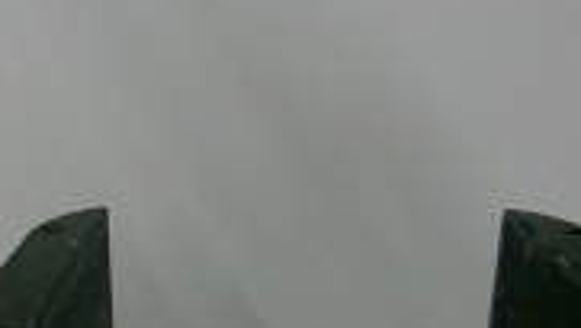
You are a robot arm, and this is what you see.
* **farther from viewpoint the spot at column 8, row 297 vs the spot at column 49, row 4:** the spot at column 49, row 4
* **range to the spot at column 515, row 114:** 205 millimetres
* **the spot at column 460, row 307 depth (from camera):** 182 millimetres
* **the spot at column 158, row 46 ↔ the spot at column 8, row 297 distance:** 122 millimetres
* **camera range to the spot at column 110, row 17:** 185 millimetres
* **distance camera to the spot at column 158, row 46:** 185 millimetres
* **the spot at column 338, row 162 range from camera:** 186 millimetres
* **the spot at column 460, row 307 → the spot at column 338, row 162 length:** 49 millimetres
